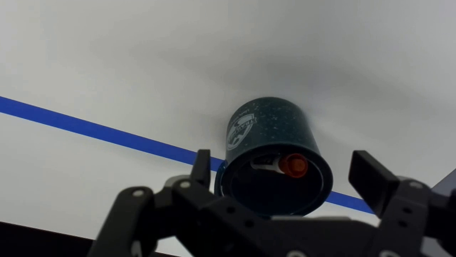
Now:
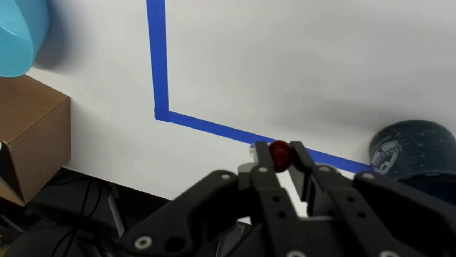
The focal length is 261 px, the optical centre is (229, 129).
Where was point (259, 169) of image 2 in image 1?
on the gripper
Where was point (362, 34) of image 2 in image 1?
out of view
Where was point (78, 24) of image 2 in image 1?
out of view
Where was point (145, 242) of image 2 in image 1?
on the gripper
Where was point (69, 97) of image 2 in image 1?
out of view
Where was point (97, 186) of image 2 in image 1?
out of view
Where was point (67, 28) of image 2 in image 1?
out of view
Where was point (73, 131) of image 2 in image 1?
out of view
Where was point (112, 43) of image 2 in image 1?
out of view
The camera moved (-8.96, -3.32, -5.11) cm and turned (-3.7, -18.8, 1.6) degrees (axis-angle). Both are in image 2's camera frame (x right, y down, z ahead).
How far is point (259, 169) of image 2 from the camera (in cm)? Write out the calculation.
In image 1: it moves with the camera, so can't triangulate
Depth ~ 12.7 cm
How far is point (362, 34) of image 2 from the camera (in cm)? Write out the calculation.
In image 1: out of view, so can't triangulate
Depth ~ 27.1 cm
